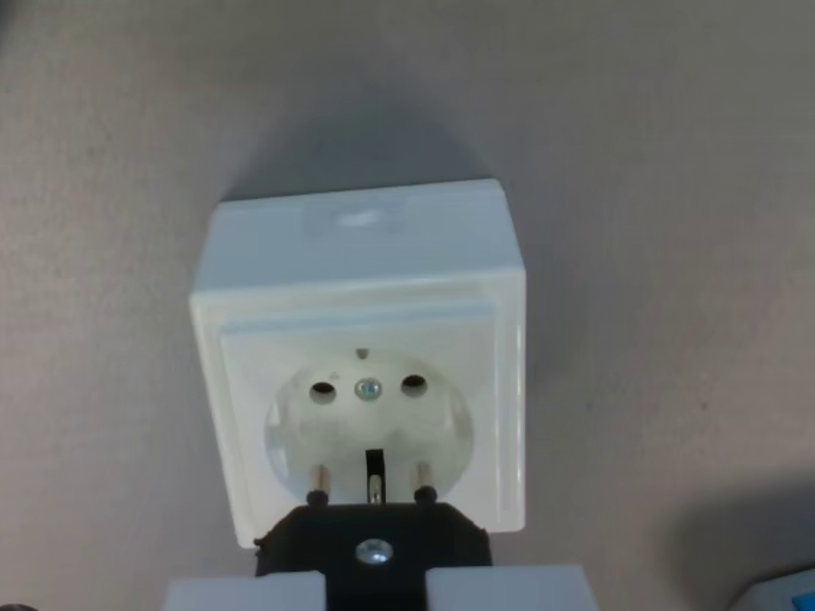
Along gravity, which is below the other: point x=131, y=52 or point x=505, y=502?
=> point x=131, y=52
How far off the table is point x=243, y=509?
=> 4.9 cm
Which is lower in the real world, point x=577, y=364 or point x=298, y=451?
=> point x=577, y=364
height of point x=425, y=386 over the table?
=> 3.3 cm
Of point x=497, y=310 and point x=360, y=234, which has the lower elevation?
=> point x=360, y=234
